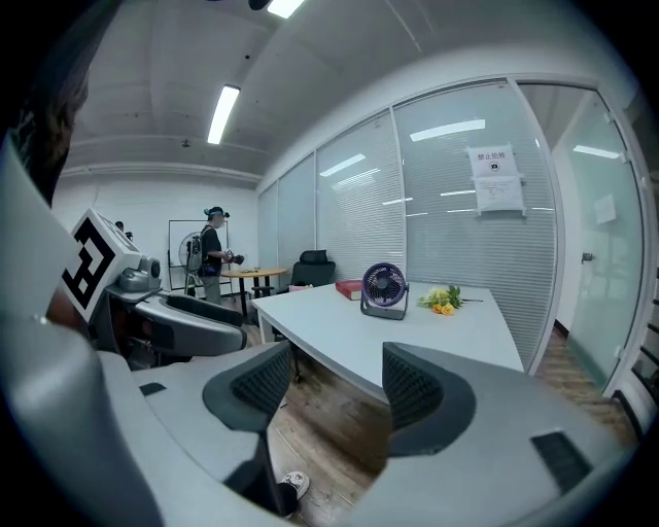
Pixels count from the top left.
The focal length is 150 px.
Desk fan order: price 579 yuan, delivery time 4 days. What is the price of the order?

579 yuan

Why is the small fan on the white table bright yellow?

The small fan on the white table isn't yellow; it is dark purple.

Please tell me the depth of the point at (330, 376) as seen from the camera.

4ft

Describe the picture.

A fisheye view from a gripper shows a white table with a small purple fan, a red book-like object and yellow flowers, with a person standing in the background near a round wooden table.

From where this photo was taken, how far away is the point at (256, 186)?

11ft

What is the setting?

It is an indoor office-like room with white walls, glass partitions and a wood-look floor.

